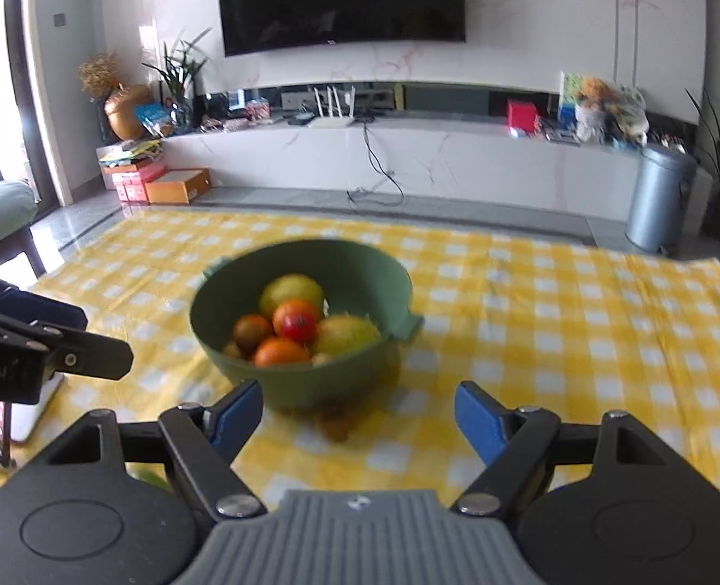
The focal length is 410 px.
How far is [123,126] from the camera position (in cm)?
198.1

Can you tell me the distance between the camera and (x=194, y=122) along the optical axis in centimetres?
205.7

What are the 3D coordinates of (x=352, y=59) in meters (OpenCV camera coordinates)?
(-0.034, -1.107, 1.732)

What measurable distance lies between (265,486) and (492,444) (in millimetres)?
239

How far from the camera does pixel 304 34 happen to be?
5.359 ft

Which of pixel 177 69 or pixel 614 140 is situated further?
pixel 177 69

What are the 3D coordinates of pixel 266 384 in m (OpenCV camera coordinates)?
(-0.068, 0.067, 0.288)

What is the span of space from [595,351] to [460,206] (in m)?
1.375

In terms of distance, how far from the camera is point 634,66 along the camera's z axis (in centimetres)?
132.7

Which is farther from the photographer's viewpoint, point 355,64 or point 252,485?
point 355,64

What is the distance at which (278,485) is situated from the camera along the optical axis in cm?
28.1

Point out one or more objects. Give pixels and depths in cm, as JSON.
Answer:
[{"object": "green bowl", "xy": [301, 386], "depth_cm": 28.9}]

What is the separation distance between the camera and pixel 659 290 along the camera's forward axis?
449 millimetres

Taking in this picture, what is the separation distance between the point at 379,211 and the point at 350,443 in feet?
4.670

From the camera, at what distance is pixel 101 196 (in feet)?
7.418

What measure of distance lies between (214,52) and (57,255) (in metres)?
1.351

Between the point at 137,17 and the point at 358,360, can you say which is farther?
the point at 137,17

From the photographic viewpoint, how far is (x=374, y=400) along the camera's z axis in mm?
349
